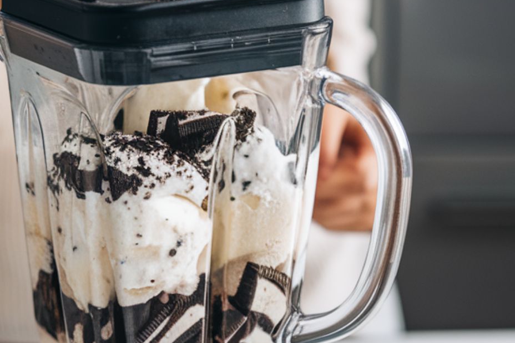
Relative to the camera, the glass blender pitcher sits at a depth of six hundred ninety-one millimetres.
